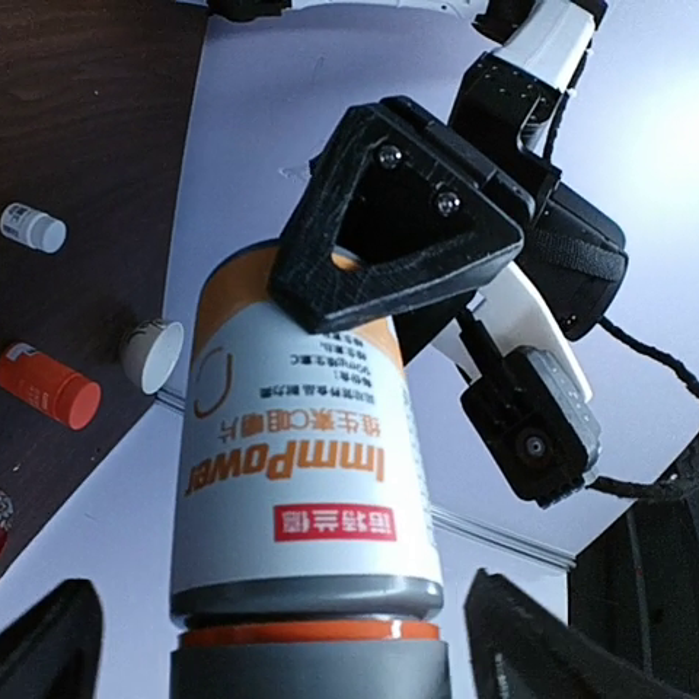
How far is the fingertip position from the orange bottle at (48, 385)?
41.2 centimeters
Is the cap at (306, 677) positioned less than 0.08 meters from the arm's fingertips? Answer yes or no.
yes
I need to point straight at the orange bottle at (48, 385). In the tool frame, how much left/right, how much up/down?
left 22.2 centimeters / down 12.4 centimeters
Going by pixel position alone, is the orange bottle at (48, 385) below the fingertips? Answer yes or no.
no
